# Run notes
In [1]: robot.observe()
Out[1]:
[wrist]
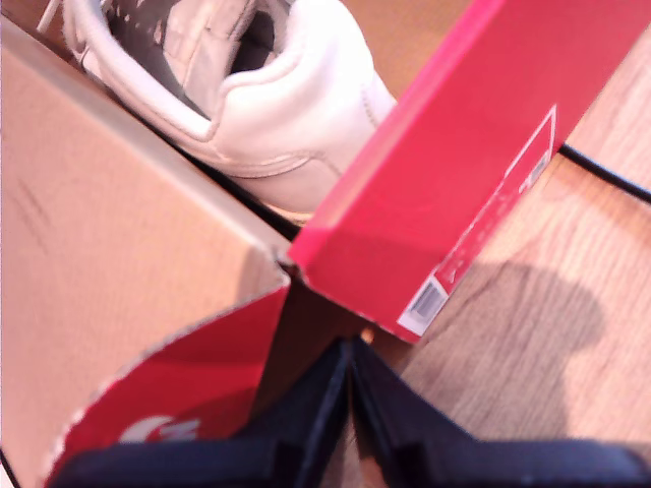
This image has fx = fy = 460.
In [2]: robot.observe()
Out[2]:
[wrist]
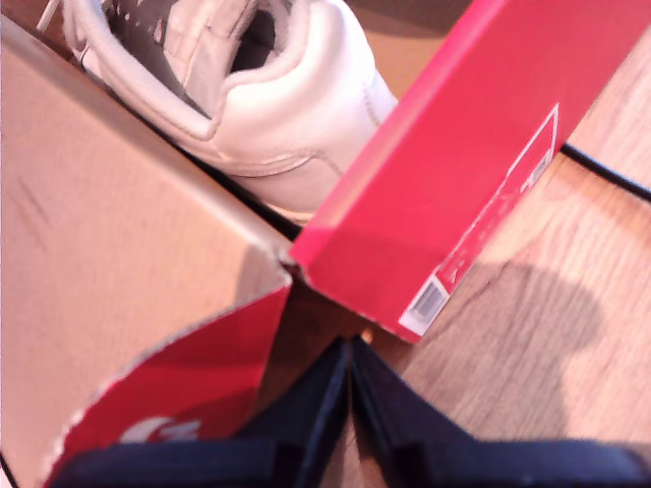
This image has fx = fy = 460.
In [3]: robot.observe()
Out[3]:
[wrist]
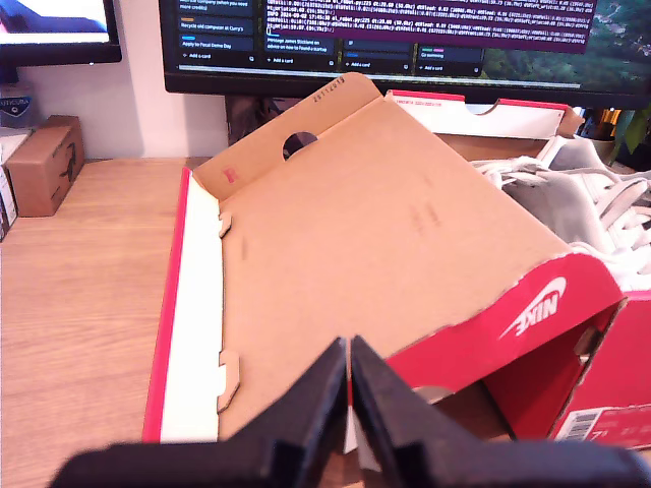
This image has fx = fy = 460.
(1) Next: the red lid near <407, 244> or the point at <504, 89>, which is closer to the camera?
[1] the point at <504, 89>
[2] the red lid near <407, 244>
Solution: [2] the red lid near <407, 244>
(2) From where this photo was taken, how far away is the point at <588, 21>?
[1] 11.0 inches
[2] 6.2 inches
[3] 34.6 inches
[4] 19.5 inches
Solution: [4] 19.5 inches
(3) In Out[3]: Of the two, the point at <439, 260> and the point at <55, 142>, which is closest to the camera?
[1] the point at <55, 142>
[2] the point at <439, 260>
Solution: [2] the point at <439, 260>
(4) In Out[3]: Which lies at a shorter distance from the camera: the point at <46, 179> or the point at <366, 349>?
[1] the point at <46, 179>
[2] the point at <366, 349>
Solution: [2] the point at <366, 349>
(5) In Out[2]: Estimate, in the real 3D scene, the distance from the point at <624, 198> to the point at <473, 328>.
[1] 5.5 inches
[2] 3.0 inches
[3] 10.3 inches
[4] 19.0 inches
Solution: [2] 3.0 inches
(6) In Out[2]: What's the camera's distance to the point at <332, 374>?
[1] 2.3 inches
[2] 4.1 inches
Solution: [2] 4.1 inches
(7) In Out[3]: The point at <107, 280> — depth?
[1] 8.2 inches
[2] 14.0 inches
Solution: [2] 14.0 inches
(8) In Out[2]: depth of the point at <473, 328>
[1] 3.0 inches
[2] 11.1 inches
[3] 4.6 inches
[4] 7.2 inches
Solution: [4] 7.2 inches
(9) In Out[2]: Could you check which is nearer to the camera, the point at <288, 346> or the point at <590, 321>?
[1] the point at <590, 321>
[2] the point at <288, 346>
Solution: [1] the point at <590, 321>
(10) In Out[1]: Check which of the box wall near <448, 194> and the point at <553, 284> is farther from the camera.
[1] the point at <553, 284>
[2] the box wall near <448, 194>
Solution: [1] the point at <553, 284>
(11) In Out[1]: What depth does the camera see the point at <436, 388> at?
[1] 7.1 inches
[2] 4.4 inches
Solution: [1] 7.1 inches
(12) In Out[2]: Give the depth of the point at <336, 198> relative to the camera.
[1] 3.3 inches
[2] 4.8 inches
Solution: [1] 3.3 inches
